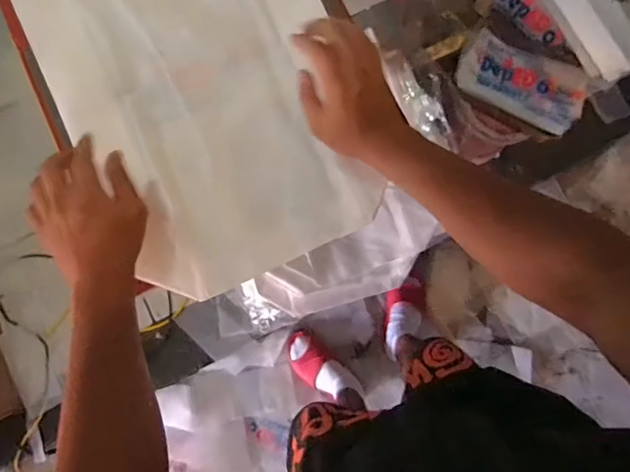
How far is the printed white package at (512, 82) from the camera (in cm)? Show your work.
Opposite edges: (460, 56), (582, 109)
True size ≈ 28.7 cm
Apparent size = √((582 - 460)² + (109 - 56)²) = 133 px
Focal length ≈ 460 px
Distance = focal length · true size / apparent size = 460 · 28.7 / 133 = 99.3 cm
